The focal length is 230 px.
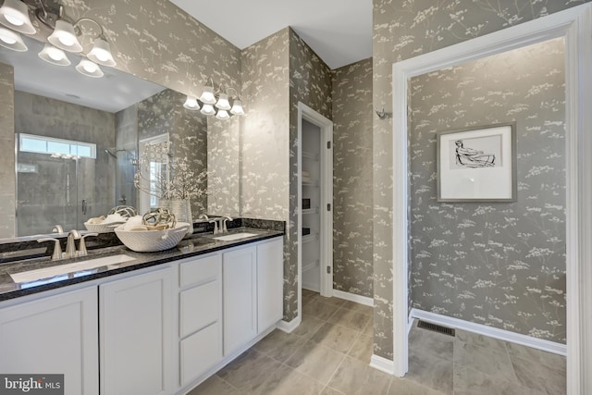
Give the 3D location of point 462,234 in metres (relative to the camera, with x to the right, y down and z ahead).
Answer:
(1.58, 0.35, 2.14)

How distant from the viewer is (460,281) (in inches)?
84.8

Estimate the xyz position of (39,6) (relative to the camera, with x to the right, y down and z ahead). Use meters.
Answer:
(-1.46, -1.09, 1.28)

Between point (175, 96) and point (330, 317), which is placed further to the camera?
point (330, 317)

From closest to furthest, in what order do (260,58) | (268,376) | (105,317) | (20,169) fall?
(105,317) → (20,169) → (268,376) → (260,58)

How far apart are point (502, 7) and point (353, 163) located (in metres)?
1.65

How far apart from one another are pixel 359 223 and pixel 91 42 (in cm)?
275

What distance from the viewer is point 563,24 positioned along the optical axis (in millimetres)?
1144

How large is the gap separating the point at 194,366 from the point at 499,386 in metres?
2.02

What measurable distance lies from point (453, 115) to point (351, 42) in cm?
126

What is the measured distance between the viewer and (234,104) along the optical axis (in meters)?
2.24

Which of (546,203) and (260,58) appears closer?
(546,203)

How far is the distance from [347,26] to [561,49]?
1700 mm

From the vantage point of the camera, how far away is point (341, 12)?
1.94 meters

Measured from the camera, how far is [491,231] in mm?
2020

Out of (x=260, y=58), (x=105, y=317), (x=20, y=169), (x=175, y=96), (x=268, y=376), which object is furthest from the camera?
(x=260, y=58)

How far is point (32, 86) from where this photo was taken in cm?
130

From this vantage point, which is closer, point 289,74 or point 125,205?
point 125,205

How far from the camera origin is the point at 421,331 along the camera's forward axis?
212cm

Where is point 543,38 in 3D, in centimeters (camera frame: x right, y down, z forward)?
(134, -86, 122)

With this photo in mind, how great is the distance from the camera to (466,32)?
137cm

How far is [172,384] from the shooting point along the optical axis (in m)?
1.31

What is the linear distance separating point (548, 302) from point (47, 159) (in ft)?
12.2
